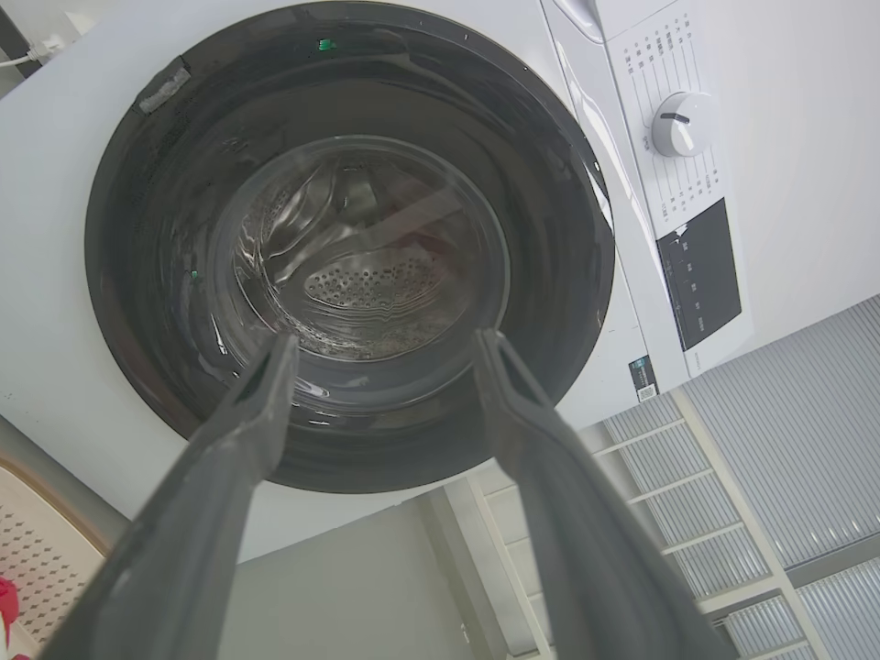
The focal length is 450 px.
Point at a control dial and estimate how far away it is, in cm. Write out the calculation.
Location: (687, 113)
Endpoints: (685, 92), (685, 156)
Apparent span = 156 − 92 = 64 px
Physical span ≈ 5.5 cm
Depth = focal length × physical span ÷ apparent span = 450 × 5.5 ÷ 64 = 38.7 cm
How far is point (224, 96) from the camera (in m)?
0.347
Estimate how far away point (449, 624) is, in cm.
147.5
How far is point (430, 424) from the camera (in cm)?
51.7
